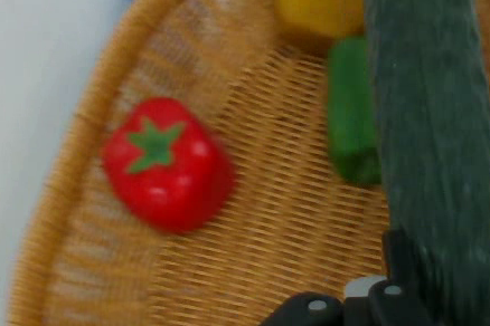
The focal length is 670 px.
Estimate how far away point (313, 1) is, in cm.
40.5
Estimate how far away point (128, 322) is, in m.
0.423
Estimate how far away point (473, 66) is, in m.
0.190
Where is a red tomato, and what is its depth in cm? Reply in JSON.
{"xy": [168, 169], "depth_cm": 38.4}
